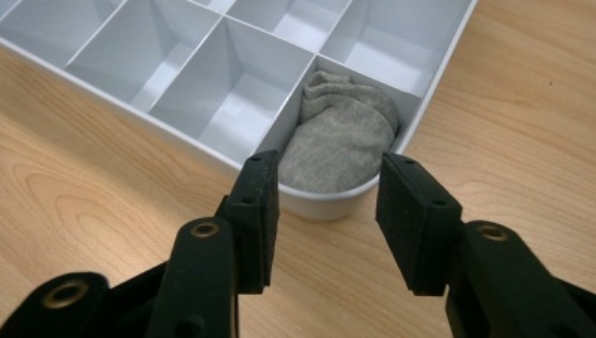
depth at the rolled grey sock at pixel (x=339, y=138) (inches): 6.9
the point at (x=333, y=15) depth value (inches): 9.9
3D distance between the point at (x=308, y=74) and the point at (x=18, y=126) (inches): 8.8
the point at (x=108, y=168) → the point at (x=278, y=50) length (inches): 5.6
estimated depth of the point at (x=35, y=175) (inches): 9.0
the point at (x=333, y=15) / the rolled grey sock at pixel (x=339, y=138) distance (inches): 5.1
